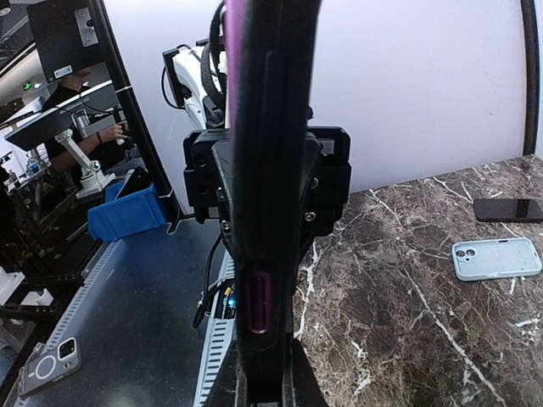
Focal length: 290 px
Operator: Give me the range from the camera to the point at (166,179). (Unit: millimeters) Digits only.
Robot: 695
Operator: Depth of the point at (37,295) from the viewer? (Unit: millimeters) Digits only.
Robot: 584
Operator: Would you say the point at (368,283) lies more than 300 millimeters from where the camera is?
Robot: Yes.
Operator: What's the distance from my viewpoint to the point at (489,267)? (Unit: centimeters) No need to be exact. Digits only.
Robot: 34
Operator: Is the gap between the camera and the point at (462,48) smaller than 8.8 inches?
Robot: No.
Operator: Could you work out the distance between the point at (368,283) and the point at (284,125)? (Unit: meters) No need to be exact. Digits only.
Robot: 0.42
